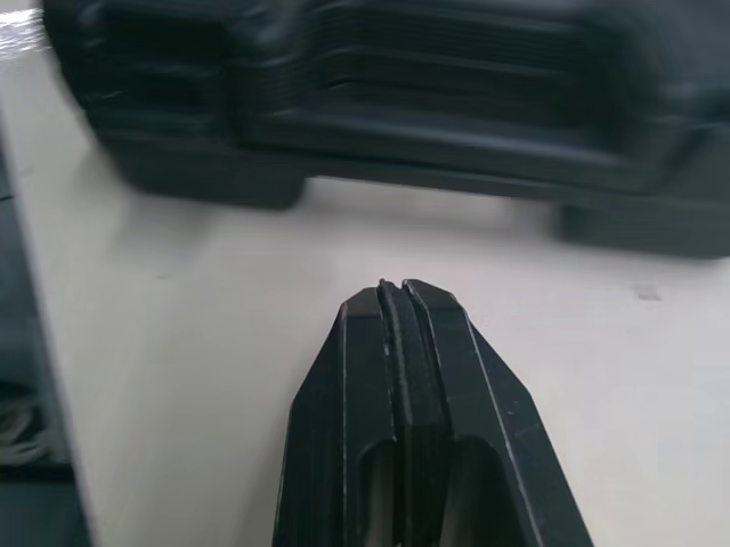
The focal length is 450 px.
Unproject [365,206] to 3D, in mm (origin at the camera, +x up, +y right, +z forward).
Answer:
(23, 0, 151)

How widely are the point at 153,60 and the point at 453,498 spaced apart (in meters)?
0.119

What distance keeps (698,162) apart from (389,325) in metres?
0.109

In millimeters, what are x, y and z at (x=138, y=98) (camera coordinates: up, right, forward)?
(48, -61, 120)

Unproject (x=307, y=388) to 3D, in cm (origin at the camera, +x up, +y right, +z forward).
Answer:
(-1.6, -0.8, 6.4)

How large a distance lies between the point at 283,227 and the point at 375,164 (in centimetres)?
3.7

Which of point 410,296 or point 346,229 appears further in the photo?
point 346,229

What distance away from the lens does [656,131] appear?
0.118 metres

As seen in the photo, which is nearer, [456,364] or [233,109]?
[456,364]

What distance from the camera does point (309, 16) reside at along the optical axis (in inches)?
4.70

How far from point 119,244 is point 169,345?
0.154 feet

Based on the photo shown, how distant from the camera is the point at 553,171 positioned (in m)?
0.129

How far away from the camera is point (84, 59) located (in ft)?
0.372

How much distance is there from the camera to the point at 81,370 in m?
0.110

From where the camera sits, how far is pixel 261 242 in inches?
5.58

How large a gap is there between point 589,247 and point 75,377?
0.519 ft

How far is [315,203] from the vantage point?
0.496 ft

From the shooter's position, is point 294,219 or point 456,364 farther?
point 294,219

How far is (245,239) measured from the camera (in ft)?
0.466

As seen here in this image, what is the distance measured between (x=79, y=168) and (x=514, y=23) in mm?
155

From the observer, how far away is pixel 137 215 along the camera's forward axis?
0.484ft
